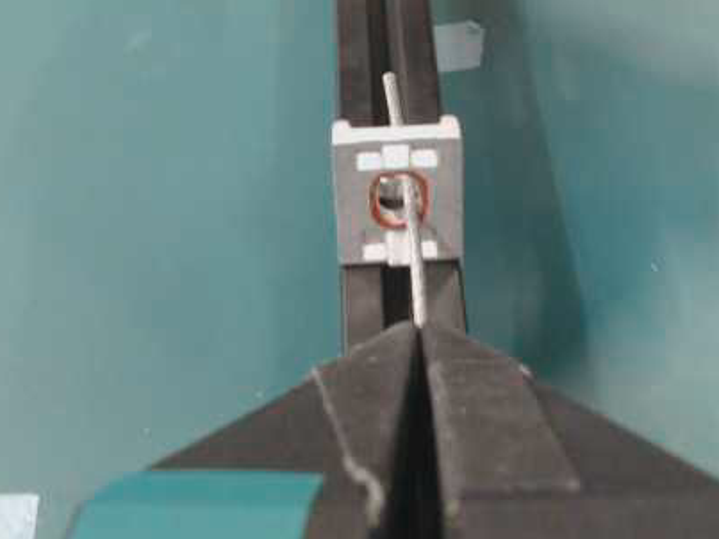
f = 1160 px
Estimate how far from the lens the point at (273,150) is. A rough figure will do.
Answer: 26 cm
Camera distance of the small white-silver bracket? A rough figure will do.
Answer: 18 cm
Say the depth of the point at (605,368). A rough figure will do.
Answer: 22 cm
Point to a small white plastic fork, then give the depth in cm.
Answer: I can't answer that: there isn't a small white plastic fork in the photo.
